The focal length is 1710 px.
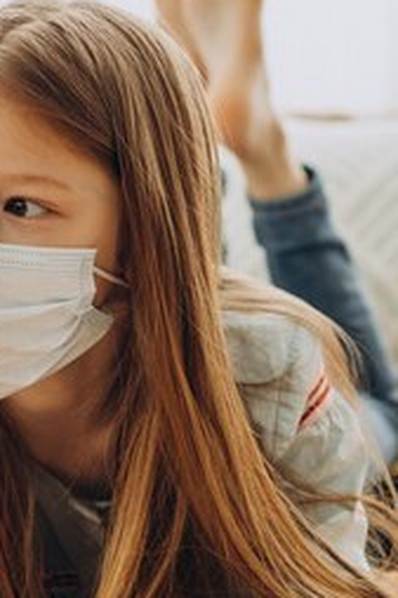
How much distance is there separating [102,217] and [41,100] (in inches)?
3.6

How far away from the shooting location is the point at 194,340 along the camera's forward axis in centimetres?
114

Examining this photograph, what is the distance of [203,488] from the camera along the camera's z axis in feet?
3.70

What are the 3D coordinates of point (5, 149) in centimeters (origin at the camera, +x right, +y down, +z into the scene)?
(-12, -9, 107)

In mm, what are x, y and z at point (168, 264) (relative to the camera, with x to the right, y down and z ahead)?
(-20, -23, 1133)

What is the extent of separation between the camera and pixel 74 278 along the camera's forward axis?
1.12 m

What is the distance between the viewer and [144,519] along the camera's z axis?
1.14 meters

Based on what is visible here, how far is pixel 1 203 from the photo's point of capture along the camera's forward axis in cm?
109

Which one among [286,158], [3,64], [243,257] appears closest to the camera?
[3,64]

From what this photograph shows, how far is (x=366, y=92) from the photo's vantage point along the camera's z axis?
2839 millimetres

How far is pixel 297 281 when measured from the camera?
1900 millimetres

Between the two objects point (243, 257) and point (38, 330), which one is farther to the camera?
point (243, 257)

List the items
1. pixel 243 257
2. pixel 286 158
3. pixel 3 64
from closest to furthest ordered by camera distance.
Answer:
pixel 3 64
pixel 286 158
pixel 243 257

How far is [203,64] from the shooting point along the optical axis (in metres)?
2.02

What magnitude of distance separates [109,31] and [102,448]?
11.7 inches

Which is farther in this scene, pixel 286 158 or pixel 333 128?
pixel 333 128

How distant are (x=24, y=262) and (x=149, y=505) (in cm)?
19

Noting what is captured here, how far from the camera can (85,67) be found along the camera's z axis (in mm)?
1103

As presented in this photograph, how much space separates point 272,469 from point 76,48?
33cm

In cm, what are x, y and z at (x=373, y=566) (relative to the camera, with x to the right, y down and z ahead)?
(14, 21, 137)

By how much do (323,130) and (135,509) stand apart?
1.40 metres

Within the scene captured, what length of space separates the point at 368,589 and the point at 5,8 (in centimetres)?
47

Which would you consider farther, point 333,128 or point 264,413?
point 333,128
